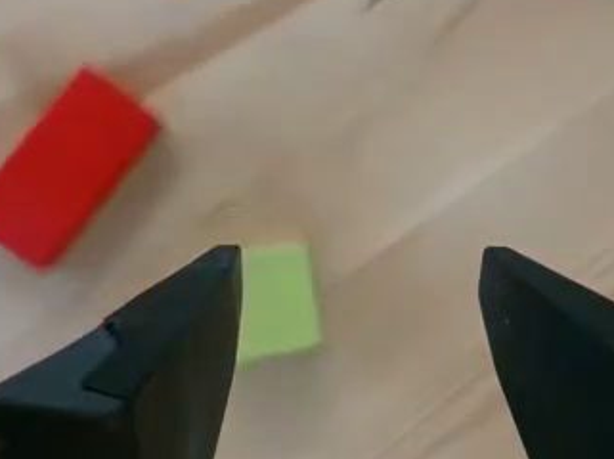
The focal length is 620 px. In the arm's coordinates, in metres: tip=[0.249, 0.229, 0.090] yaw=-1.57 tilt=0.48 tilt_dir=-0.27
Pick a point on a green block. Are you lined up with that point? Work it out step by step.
Green block: at (280, 320)
Spot straight below the gripper: (312, 262)
Error right in the image ≈ -0.010 m
Error up in the image ≈ -0.018 m
Image right, in the arm's axes = (cos(yaw), sin(yaw)) = (cos(-1.57), sin(-1.57)) = (0.001, -1.000)
Image up, in the arm's axes = (-sin(yaw), cos(yaw)) = (1.000, 0.001)
Move = error right × image right + error up × image up = -0.010 × (0.001, -1.000) + (-0.018) × (1.000, 0.001) = (-0.018, 0.010) m
Goal = tip + move = (0.249, 0.229) + (-0.018, 0.010) = (0.231, 0.239) m
Length of the move = √((-0.018)² + 0.010²) = 0.021 m
Lined up (within 0.02 m)? 0.021 ≥ 0.02, so no
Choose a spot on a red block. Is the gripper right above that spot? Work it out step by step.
Red block: at (79, 148)
Spot straight below the gripper: (312, 262)
Error right in the image ≈ -0.070 m
Error up in the image ≈ 0.034 m
Image right, in the arm's axes = (cos(yaw), sin(yaw)) = (cos(-1.57), sin(-1.57)) = (0.001, -1.000)
Image up, in the arm's axes = (-sin(yaw), cos(yaw)) = (1.000, 0.001)
Move = error right × image right + error up × image up = -0.070 × (0.001, -1.000) + 0.034 × (1.000, 0.001) = (0.034, 0.070) m
Goal = tip + move = (0.249, 0.229) + (0.034, 0.070) = (0.283, 0.299) m
Length of the move = √(0.034² + 0.070²) = 0.078 m
Lined up (within 0.02 m)? 0.078 ≥ 0.02, so no
